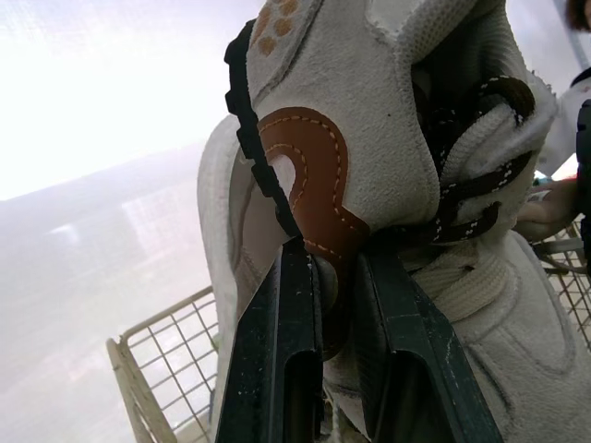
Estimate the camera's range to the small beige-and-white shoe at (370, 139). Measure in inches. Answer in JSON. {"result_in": 3.0}
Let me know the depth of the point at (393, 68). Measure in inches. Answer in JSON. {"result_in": 2.9}
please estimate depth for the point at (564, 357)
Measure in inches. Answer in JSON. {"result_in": 3.7}
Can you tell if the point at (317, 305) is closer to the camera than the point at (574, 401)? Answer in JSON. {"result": true}
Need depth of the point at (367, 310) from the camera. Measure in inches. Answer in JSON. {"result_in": 2.9}
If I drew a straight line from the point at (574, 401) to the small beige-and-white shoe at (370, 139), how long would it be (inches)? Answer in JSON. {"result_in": 3.3}
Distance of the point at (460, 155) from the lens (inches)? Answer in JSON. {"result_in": 3.3}
